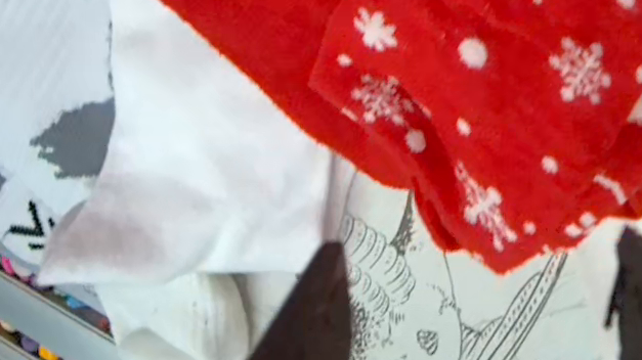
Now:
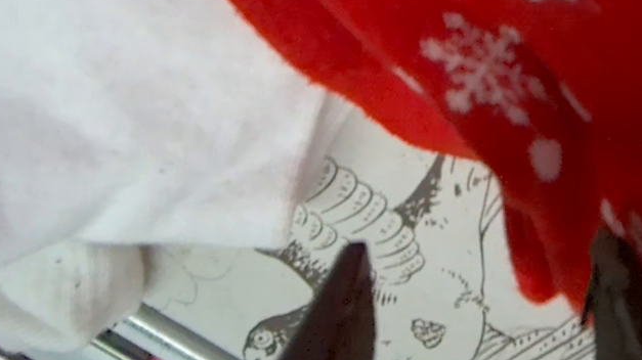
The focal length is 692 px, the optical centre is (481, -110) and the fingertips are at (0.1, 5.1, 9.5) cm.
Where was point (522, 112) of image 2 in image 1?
[400, 117]
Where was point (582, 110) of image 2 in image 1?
[426, 112]
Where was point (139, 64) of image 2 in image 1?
[229, 145]
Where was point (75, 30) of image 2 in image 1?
[197, 131]
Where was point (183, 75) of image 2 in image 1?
[251, 148]
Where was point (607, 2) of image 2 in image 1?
[407, 43]
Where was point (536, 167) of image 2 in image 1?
[410, 145]
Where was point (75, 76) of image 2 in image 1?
[198, 159]
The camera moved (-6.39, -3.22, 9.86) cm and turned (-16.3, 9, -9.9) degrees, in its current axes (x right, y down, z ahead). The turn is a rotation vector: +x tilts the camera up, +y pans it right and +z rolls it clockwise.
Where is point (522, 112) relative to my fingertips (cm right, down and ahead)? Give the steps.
Same point in image 1: (400, 117)
Lens distortion: small
With the camera's turn undone = (400, 117) rotated by (16.3, -9, 9.9) degrees = (272, -109)
Disparity in x = 272 − 522 = -250 px
Pixels from centre = 272 − 481 = -209 px
Depth = (focal length × move right − pixels from centre × move ahead) / disparity = (692 × (-6.39) − (-209) × 9.86) / (-250) = (-4421.88 − (-2060.74)) / (-250) = -2361.14 / (-250) = 9.4 cm
Right of the camera ≈ 0.6 cm
Down from the camera ≈ 2.8 cm
Offset = (right, down, depth) − fingertips = (0.6, 2.8, 9.4) − (0.1, 5.1, 9.5) = (0.5, -2.3, -0.1) cm
Would the fingertips close on that exact spot? no
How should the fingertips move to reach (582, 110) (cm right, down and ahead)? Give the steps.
Same point in image 1: (426, 112)
Lens distortion: small
With the camera's turn undone = (426, 112) rotated by (16.3, -9, 9.9) degrees = (299, -110)
Disparity in x = 299 − 582 = -283 px
Pixels from centre = 299 − 481 = -182 px
Depth = (focal length × move right − pixels from centre × move ahead) / disparity = (692 × (-6.39) − (-182) × 9.86) / (-283) = (-4421.88 − (-1794.52)) / (-283) = -2627.36 / (-283) = 9.3 cm
Right of the camera ≈ 1.4 cm
Down from the camera ≈ 2.8 cm
Offset = (right, down, depth) − fingertips = (1.4, 2.8, 9.3) − (0.1, 5.1, 9.5) = (1.3, -2.3, -0.2) cm
Would the fingertips close on that exact spot? no
